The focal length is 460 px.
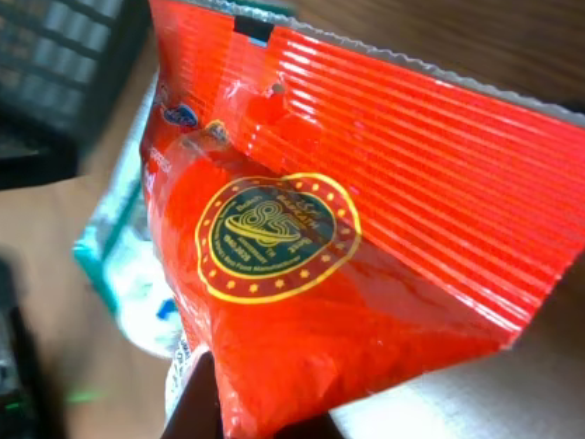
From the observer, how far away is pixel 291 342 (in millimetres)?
73

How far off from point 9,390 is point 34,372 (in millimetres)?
34

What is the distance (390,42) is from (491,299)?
0.24 m

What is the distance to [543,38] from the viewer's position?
0.23 metres

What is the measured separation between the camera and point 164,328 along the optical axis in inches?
10.88

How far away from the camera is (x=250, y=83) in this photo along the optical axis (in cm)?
10.5

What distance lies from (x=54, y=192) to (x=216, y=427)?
1.922ft

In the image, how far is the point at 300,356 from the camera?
0.07 metres

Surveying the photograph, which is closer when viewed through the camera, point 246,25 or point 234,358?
point 234,358

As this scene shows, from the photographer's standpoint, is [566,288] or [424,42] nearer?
[566,288]

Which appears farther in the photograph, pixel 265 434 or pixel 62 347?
pixel 62 347

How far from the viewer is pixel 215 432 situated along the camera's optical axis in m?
0.06

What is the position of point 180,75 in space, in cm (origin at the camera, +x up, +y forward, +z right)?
(3.9, 12.1, -3.0)

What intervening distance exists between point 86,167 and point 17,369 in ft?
0.80

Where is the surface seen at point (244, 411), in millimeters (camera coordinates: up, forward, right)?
(-29, 68, -7)

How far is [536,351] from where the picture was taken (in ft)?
0.68

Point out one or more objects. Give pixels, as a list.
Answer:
- round gold seal (277, 237)

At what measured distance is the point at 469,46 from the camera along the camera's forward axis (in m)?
0.25
